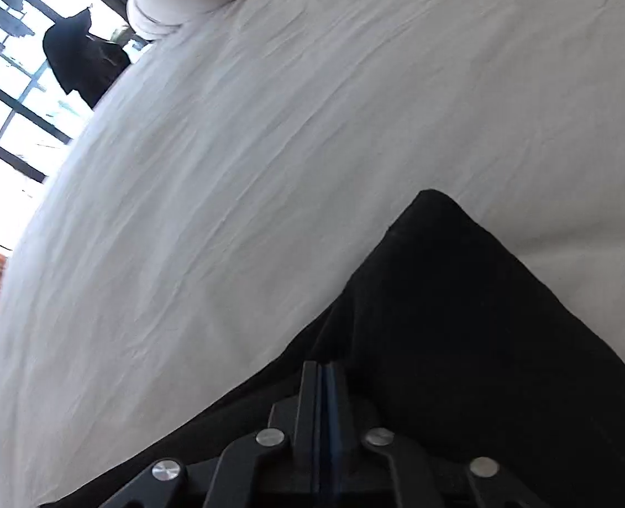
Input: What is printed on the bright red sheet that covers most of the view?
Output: The sheet covering most of the view is white or pale grey, not red, and it has no print on it.
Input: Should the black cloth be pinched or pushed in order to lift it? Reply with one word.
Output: Pinched
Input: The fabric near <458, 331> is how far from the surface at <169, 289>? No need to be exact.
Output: 18cm
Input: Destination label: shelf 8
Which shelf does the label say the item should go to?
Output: Shelf 8
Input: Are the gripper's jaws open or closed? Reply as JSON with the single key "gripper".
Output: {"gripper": "closed"}
